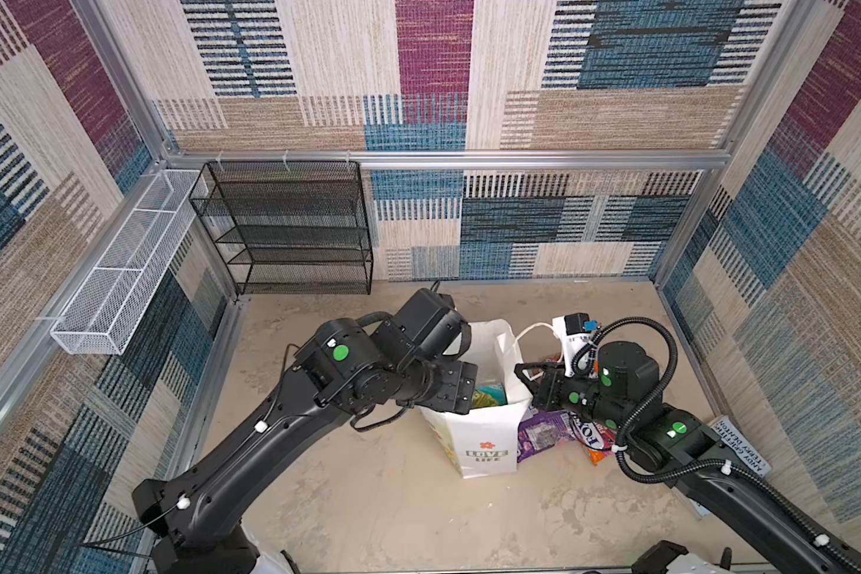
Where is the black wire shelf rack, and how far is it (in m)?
(291, 227), 1.135 m
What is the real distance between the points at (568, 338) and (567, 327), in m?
0.02
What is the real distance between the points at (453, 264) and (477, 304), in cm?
13.6
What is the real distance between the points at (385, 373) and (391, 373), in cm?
1.0
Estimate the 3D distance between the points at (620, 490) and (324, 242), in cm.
90.0
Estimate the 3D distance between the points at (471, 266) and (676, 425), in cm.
79.0
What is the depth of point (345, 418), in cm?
42.5
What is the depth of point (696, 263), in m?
1.13
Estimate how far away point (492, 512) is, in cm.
84.9
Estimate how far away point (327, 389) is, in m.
0.40
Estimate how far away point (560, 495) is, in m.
0.87
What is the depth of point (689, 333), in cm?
116.4
